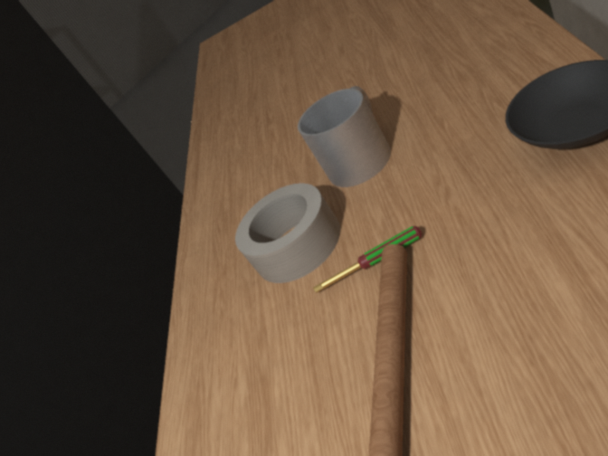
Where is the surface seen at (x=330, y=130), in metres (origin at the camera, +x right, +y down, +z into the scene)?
(0.031, -0.111, 0.693)

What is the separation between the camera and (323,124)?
776mm

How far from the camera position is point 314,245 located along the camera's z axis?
25.85 inches

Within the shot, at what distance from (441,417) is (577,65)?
41.1 centimetres

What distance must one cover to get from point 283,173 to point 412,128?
0.192 m

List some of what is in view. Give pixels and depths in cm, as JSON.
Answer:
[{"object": "screwdriver", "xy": [374, 255], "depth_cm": 61.5}, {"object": "bowl", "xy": [574, 104], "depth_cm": 63.8}, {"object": "mug", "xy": [347, 142], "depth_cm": 70.4}]

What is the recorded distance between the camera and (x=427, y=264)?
588 millimetres

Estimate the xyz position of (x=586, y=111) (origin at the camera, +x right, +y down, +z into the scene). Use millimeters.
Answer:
(296, -122, 621)

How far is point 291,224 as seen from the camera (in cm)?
74.3

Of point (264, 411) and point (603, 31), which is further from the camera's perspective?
point (603, 31)

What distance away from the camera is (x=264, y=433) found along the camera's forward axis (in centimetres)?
54.4

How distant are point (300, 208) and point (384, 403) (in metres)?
0.306

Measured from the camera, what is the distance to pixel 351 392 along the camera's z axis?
52.7 cm

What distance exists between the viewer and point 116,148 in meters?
1.501

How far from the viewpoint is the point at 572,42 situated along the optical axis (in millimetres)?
726

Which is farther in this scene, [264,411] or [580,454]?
[264,411]

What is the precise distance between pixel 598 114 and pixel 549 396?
0.322 m

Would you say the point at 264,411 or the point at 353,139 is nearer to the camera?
the point at 264,411
